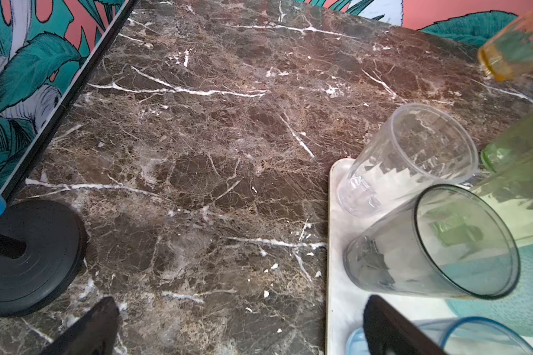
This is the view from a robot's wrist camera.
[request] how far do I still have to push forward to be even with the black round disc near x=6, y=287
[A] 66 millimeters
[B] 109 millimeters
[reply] B
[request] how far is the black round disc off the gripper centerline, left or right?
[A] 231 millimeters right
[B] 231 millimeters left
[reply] B
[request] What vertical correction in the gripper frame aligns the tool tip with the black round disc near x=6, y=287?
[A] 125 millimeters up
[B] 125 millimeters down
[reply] B
